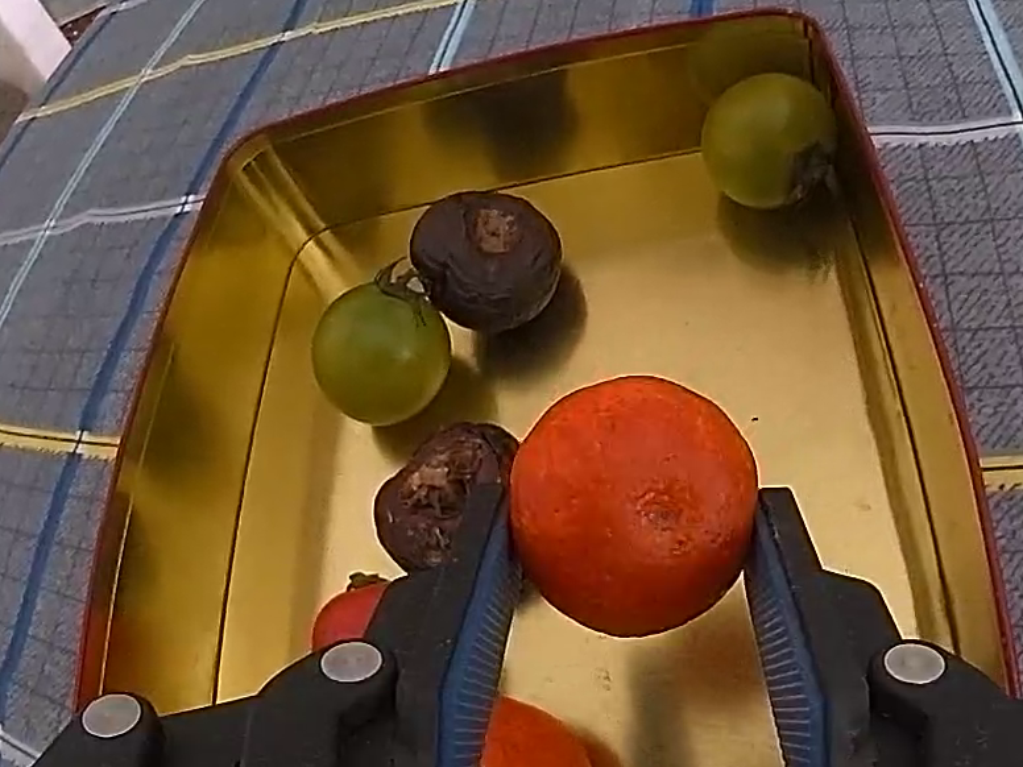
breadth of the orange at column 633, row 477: 3 centimetres
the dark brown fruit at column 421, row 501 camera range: 16 centimetres
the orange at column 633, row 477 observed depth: 10 centimetres
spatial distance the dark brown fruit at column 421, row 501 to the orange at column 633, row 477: 8 centimetres
